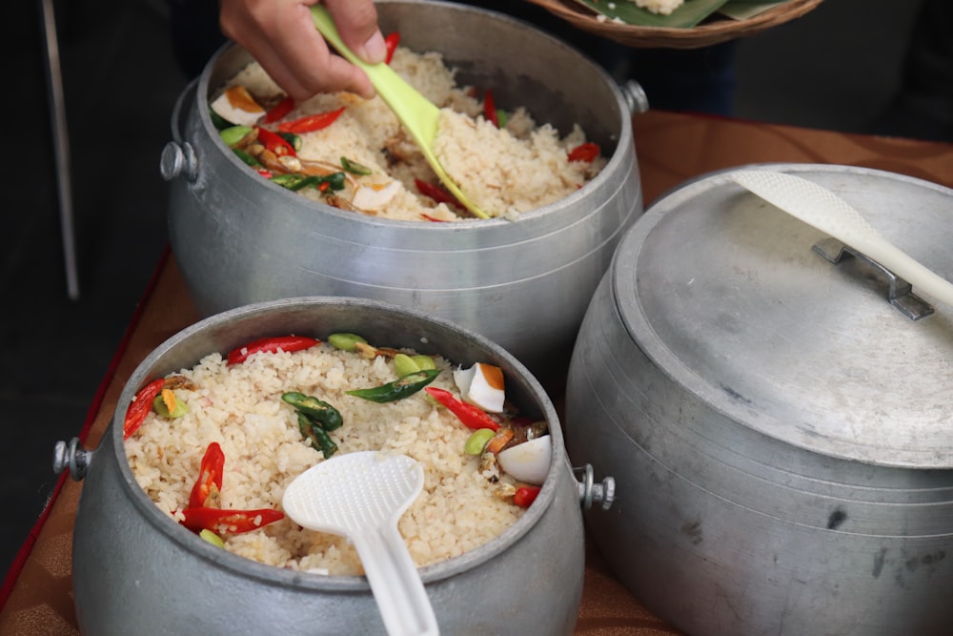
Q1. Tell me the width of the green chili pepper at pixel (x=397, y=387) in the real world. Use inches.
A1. 0.5 inches

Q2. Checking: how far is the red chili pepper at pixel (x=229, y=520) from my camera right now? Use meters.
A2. 0.921 meters

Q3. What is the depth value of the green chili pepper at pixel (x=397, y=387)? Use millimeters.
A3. 1007 millimeters

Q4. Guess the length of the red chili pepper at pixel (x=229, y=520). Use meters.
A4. 0.058 meters

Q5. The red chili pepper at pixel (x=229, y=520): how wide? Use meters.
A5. 0.014 meters

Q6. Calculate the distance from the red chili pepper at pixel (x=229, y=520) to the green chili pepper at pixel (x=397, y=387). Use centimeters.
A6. 14.3 centimeters

